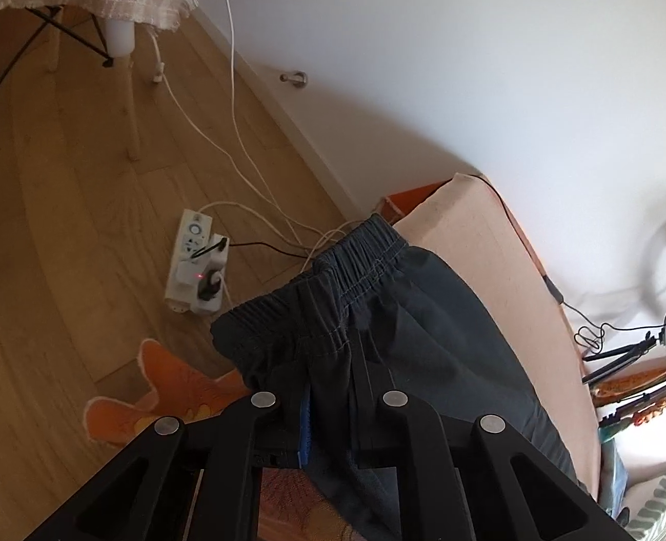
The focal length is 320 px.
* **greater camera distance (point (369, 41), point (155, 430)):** point (369, 41)
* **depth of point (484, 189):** 45.4 centimetres
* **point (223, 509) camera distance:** 4.2 centimetres
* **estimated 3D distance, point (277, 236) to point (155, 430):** 54.6 centimetres
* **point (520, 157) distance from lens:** 49.2 centimetres
